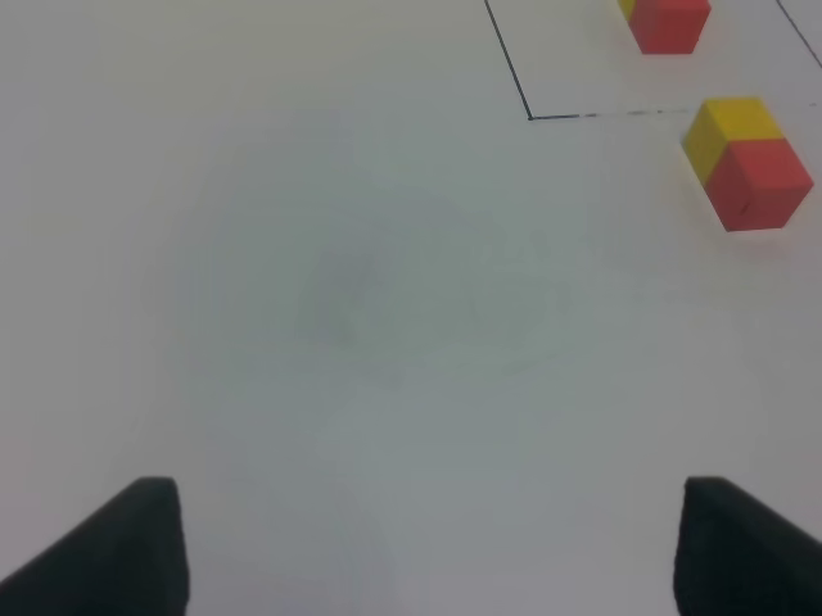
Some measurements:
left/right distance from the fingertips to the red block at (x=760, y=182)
0.199 m to the right
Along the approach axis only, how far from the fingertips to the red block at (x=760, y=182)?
0.350 m
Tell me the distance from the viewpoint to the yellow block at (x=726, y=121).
0.490 m
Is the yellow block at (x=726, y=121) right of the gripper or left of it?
right
